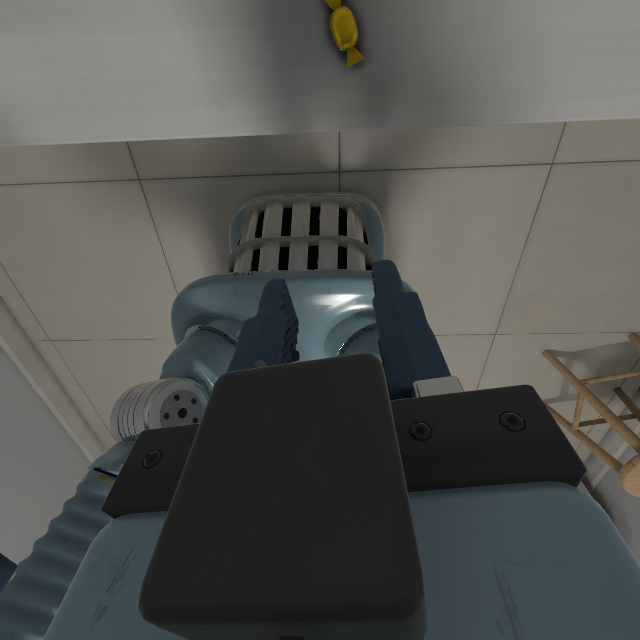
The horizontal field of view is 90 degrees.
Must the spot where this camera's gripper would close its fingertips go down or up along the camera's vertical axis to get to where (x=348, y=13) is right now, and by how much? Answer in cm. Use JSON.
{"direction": "up", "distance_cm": 16.6}

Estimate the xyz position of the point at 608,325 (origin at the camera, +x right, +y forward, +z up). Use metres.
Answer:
(1.089, 1.200, -0.021)

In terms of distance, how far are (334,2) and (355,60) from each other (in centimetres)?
3.0

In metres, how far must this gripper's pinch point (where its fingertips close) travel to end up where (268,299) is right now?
0.035

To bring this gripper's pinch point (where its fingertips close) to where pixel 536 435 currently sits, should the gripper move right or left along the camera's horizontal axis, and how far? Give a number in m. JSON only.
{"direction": "right", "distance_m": 0.035}

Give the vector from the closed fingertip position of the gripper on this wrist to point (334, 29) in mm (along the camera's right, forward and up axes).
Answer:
(2, 32, 160)

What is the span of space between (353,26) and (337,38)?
1.1 cm

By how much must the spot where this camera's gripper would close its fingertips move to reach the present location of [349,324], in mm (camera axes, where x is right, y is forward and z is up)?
(48, 428, -21)

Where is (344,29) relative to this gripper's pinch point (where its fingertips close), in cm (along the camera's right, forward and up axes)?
(0.8, 3.1, 15.9)

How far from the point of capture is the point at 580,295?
1.133 m

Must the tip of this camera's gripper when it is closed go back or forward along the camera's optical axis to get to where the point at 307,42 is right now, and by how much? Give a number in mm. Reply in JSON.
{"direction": "forward", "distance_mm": 43}

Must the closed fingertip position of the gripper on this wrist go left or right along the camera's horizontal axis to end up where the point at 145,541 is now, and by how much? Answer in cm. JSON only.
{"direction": "left", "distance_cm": 3.9}

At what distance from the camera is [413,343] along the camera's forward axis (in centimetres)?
9.8

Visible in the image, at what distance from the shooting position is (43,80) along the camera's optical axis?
21.6 cm

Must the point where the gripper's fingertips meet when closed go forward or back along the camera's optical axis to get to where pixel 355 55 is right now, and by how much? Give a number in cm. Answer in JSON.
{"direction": "forward", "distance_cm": 4.1}

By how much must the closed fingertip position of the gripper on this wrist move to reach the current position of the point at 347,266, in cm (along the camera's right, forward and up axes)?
(5.4, 54.4, 10.5)

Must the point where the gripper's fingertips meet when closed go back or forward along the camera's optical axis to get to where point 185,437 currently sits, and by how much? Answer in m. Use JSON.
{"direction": "back", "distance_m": 0.081}

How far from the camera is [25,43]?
0.673ft

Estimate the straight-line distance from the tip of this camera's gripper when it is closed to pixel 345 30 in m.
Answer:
0.162
